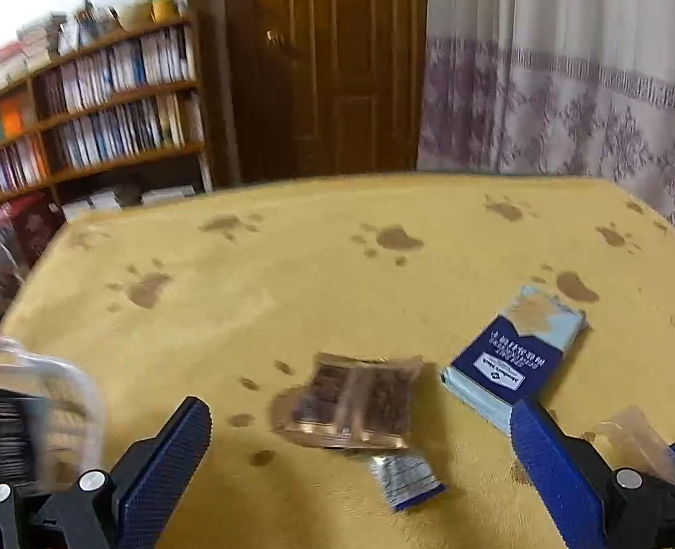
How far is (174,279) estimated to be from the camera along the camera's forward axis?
0.967 ft

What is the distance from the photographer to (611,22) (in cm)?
52.3

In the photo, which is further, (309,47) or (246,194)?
(309,47)

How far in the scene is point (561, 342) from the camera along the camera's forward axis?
0.699 ft

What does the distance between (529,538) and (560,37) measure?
39.72 inches

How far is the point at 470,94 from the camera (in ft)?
3.717

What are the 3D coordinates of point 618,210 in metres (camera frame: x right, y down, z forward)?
(0.379, -0.093, 0.407)

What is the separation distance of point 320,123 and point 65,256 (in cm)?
140.0

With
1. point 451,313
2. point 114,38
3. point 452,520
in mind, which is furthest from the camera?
point 114,38

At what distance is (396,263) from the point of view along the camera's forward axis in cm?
31.4

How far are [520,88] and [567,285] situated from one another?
0.825m

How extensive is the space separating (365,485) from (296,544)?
0.149ft

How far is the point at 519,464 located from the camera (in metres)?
0.165

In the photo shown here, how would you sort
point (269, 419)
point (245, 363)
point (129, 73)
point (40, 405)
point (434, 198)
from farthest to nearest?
point (129, 73), point (434, 198), point (245, 363), point (269, 419), point (40, 405)

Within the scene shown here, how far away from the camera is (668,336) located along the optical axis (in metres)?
0.225

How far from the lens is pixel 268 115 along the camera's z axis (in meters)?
1.516

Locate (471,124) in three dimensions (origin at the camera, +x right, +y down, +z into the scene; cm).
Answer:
(45.5, -52.3, 117.9)

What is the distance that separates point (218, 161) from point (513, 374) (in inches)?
59.20

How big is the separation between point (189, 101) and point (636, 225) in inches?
56.74

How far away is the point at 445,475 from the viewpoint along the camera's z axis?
0.545ft

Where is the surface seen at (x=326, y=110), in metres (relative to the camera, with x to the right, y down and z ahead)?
(-0.053, -0.703, 1.520)

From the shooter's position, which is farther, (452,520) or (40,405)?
(452,520)

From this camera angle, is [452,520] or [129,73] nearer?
[452,520]
